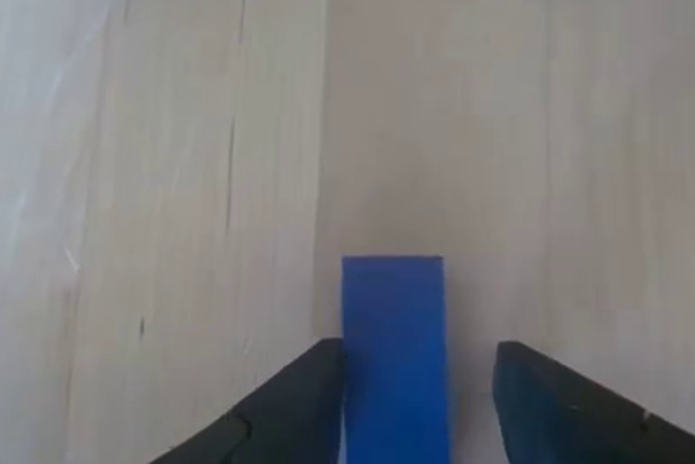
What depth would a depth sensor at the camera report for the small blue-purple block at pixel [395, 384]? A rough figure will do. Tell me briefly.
10cm from the camera.

